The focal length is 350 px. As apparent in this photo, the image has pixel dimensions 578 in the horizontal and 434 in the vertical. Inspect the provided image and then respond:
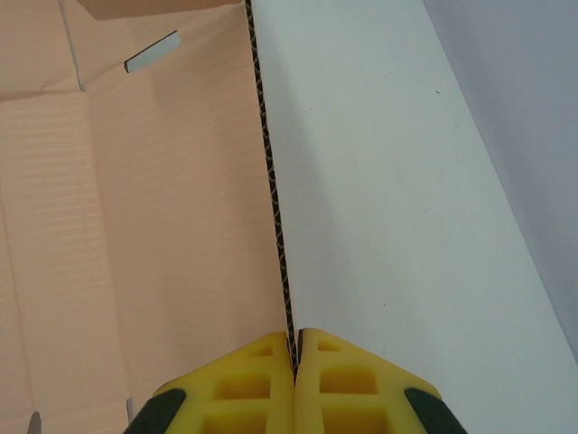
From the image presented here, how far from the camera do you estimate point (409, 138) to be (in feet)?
1.21

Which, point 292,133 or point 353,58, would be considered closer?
point 292,133

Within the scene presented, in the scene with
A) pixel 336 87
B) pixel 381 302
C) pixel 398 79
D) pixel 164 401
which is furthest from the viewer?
pixel 398 79

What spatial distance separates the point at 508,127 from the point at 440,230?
181 millimetres

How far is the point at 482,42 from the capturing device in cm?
42.5

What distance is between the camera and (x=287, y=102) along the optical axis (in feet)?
0.99

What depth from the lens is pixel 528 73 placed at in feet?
1.29

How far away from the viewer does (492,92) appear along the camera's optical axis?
1.404 ft

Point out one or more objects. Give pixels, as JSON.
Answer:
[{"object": "paper box", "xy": [136, 226]}]

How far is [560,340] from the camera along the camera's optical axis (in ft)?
1.30

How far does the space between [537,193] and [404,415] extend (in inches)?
17.83

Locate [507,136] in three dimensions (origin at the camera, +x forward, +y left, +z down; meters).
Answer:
(0.425, -0.263, -0.097)

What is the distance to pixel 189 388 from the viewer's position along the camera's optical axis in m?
0.07

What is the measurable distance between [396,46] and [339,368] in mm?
419

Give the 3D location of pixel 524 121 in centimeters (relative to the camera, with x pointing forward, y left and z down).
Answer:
(40.8, -27.3, -11.1)

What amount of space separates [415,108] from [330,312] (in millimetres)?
252

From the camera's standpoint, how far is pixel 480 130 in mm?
440

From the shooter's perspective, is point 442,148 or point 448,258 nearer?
point 448,258
